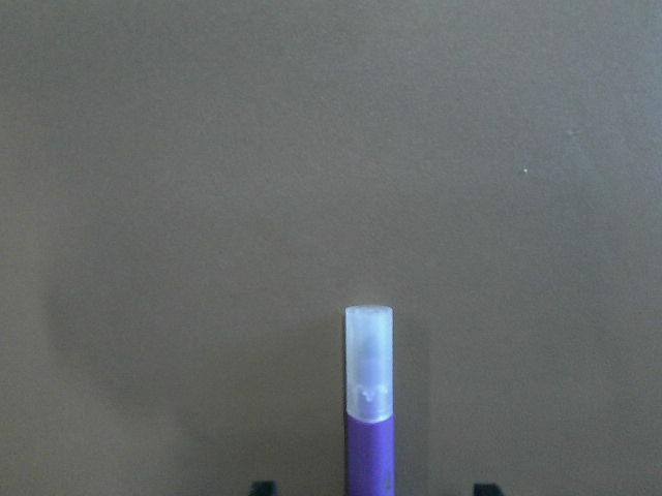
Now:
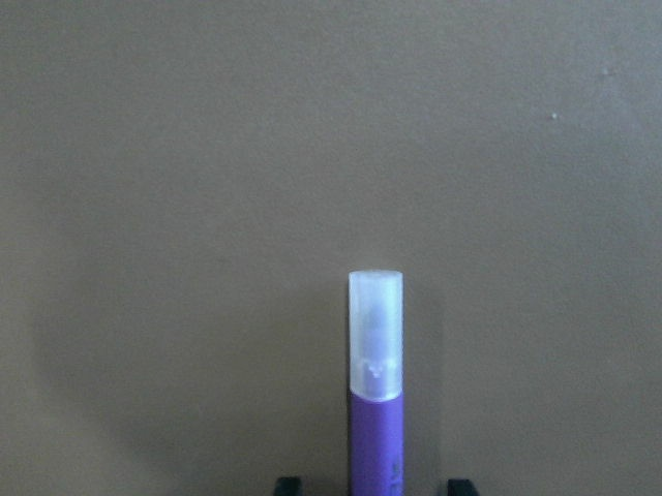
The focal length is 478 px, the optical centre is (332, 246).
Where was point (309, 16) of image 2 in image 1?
[311, 85]
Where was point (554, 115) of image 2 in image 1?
[526, 169]
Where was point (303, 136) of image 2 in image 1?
[305, 189]
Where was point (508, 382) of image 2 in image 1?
[488, 406]
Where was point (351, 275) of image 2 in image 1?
[347, 310]
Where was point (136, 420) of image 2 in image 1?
[156, 438]
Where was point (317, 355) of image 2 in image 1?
[317, 381]
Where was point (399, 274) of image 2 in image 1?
[390, 310]
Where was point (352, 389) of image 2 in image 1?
[348, 411]
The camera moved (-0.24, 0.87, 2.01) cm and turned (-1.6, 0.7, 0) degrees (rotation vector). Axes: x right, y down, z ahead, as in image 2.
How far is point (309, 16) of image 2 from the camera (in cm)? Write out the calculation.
Same point in image 1: (311, 85)
Lens distortion: small
Without the rotation = (311, 85) rotated by (1.6, -0.7, 0) degrees = (305, 70)
Shift in y = 70 - 16 = 54 px
Pixels from centre = 70 - 246 = -176 px
Depth = (focal length * move down - pixels from centre * move ahead) / shift = (478 * 0.87 - (-176) * 2.01) / 54 = (415.86 - (-353.76)) / 54 = 769.62 / 54 = 14.3 cm
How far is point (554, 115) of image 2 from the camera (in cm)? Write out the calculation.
Same point in image 1: (526, 169)
Lens distortion: small
Without the rotation = (526, 169) rotated by (1.6, -0.7, 0) degrees = (520, 156)
Shift in y = 156 - 115 = 41 px
Pixels from centre = 156 - 246 = -90 px
Depth = (focal length * move down - pixels from centre * move ahead) / shift = (478 * 0.87 - (-90) * 2.01) / 41 = (415.86 - (-180.9)) / 41 = 596.76 / 41 = 14.6 cm
